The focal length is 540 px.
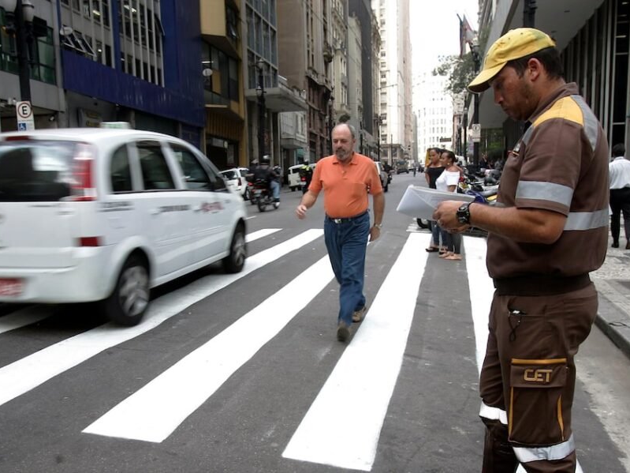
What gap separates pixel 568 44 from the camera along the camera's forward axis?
91.9 feet

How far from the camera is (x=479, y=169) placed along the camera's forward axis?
20504mm

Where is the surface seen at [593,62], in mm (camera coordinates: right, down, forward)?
(11414, -7129, 22840)

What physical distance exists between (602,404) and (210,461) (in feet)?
8.47

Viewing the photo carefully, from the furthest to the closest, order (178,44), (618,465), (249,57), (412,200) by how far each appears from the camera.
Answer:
(249,57)
(178,44)
(618,465)
(412,200)

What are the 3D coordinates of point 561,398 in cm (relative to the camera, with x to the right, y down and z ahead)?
(89, 59, 201)

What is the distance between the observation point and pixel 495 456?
227 cm

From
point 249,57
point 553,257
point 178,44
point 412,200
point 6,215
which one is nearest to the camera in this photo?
point 553,257

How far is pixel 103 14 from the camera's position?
23.4 m

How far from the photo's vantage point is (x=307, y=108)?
54.6 meters

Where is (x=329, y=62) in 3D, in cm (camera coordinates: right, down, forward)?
(184, -2194, 6900)

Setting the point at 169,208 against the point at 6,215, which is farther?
the point at 169,208

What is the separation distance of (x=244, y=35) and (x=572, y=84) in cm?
4044

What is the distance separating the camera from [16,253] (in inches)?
181

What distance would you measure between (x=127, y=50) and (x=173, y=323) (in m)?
23.4

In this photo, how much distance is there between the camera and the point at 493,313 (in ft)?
7.31

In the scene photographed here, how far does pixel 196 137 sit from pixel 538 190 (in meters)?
32.2

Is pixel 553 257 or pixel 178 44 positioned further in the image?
pixel 178 44

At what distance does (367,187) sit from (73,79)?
19708 mm

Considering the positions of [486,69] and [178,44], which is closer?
[486,69]

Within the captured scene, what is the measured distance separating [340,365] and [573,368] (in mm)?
2360

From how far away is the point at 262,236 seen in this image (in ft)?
38.0

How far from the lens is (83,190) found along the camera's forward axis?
4.53 metres
